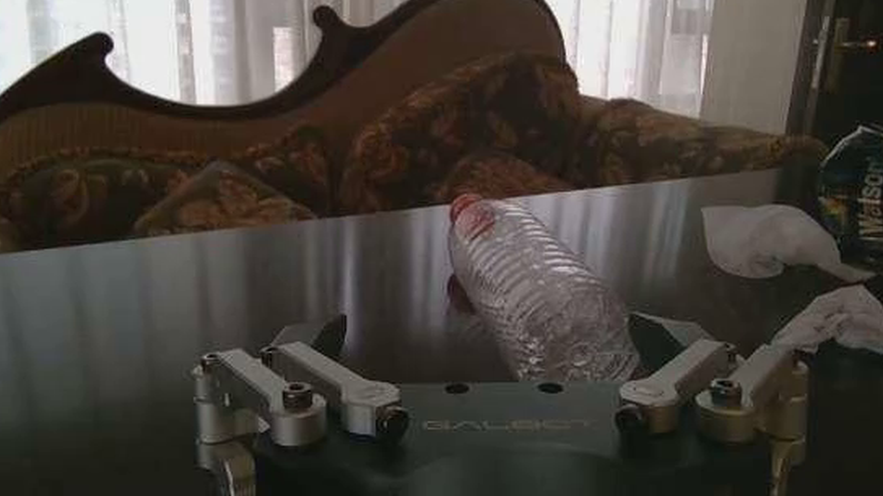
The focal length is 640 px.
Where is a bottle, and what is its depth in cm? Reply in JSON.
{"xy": [556, 319], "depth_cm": 29.2}
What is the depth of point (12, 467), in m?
0.24
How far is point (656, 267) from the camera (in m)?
0.48
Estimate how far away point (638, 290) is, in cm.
44.1
